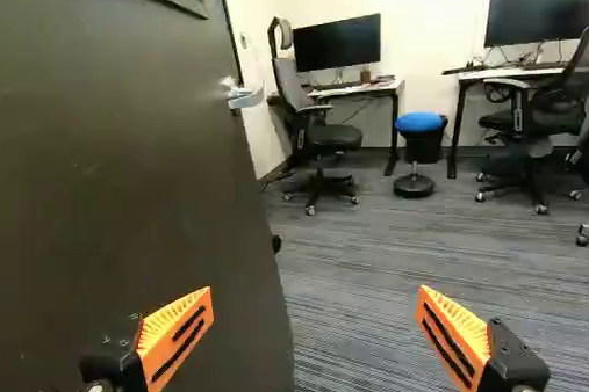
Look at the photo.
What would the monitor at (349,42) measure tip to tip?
About 76.3cm.
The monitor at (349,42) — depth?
About 238.0cm.
